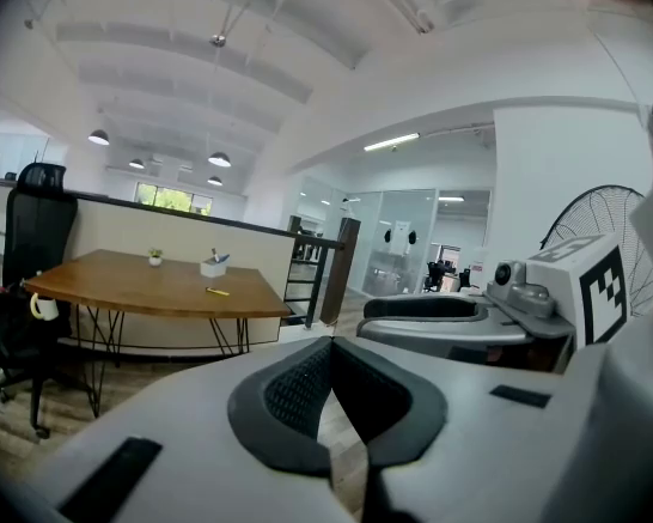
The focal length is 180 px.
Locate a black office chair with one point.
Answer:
(31, 217)

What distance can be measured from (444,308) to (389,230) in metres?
3.72

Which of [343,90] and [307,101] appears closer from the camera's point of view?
[343,90]

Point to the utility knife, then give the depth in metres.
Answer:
[218, 291], 0.680 metres

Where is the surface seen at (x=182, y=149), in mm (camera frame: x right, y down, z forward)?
(-4954, -3726, 4536)

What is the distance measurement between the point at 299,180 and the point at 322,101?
1.76m

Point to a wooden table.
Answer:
(162, 284)

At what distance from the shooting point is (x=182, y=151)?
4618mm

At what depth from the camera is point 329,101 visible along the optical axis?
221.0 cm

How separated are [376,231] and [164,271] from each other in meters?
3.75

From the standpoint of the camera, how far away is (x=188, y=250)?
93.8 cm

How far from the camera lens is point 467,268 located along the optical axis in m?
4.45

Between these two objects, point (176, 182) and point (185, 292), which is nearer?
point (185, 292)

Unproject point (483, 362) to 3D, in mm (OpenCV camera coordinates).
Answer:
(86, 58, 74)

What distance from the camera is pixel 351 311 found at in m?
2.83

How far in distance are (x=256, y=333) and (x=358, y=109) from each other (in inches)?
101.65

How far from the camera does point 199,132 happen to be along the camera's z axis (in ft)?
12.46

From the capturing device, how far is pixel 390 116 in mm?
1366

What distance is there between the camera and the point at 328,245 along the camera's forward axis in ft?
5.53

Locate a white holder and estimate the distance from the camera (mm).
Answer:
[213, 266], 809 mm

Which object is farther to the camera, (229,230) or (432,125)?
(432,125)
